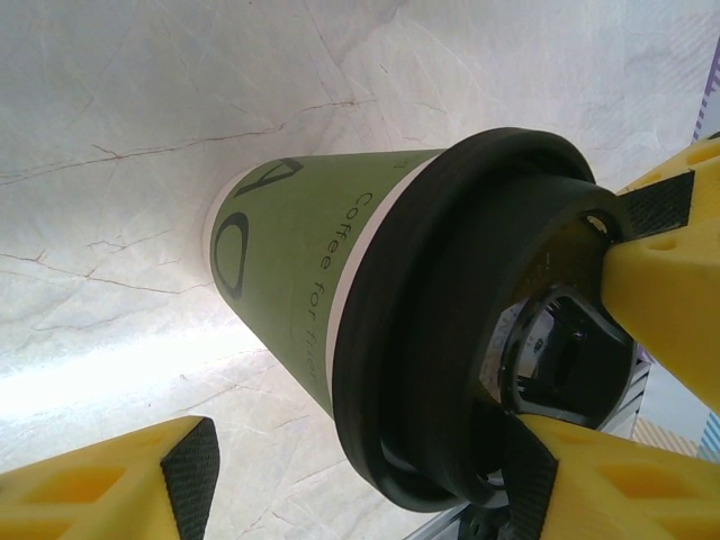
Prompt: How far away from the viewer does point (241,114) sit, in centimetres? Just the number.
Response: 16.0

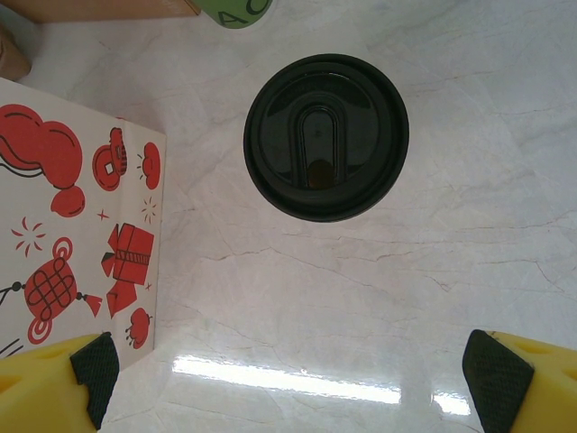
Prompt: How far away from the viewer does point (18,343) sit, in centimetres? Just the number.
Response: 20.2

